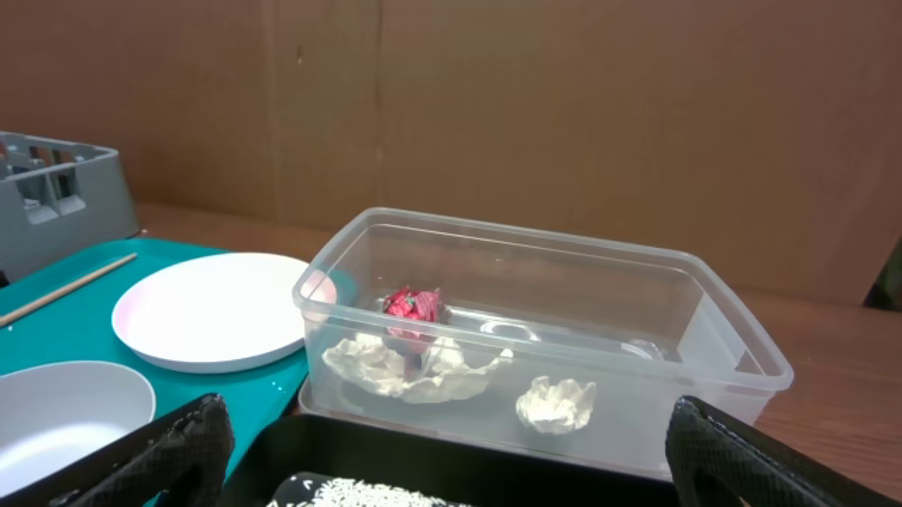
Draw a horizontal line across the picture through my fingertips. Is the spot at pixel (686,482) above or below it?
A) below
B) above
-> A
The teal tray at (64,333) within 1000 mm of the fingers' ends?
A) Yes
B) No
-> A
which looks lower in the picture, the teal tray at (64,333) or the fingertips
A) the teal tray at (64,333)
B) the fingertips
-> B
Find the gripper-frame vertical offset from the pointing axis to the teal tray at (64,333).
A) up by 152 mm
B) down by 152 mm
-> B
